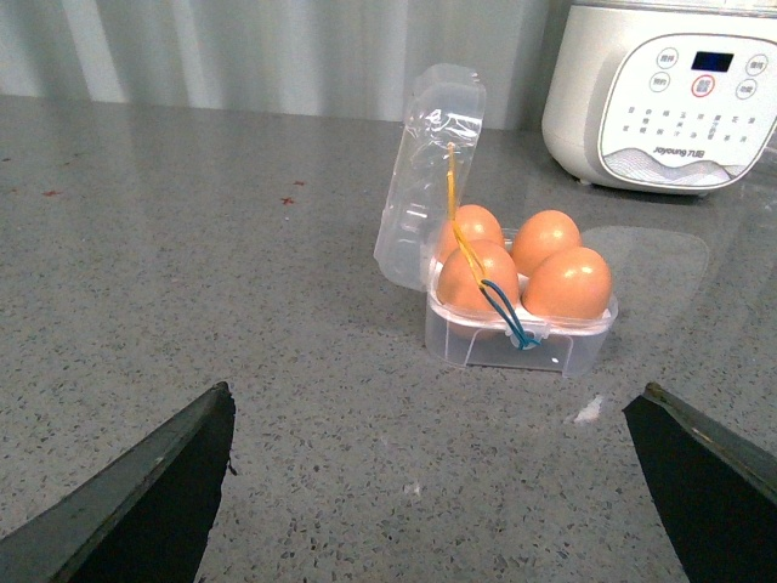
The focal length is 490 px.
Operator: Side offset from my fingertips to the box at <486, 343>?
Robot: For the box at <486, 343>: 0.041 metres to the right.
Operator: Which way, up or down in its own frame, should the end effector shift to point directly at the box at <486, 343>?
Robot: In the gripper frame, the vertical direction toward the box at <486, 343> is down.
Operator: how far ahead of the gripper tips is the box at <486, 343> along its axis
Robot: Still 0.125 metres.
